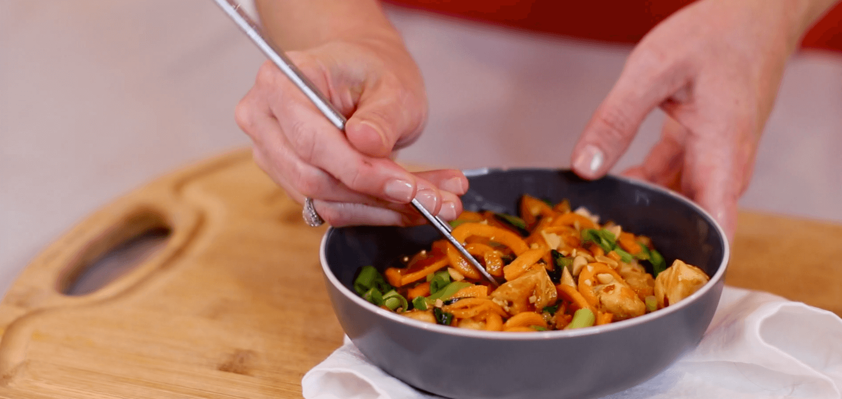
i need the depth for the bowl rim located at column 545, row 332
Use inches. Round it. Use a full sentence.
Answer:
In this image, the depth of the bowl rim located at column 545, row 332 is roughly 17in.
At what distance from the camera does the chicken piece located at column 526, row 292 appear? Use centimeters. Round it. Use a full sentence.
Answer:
The chicken piece located at column 526, row 292 has a depth from the camera of 48cm.
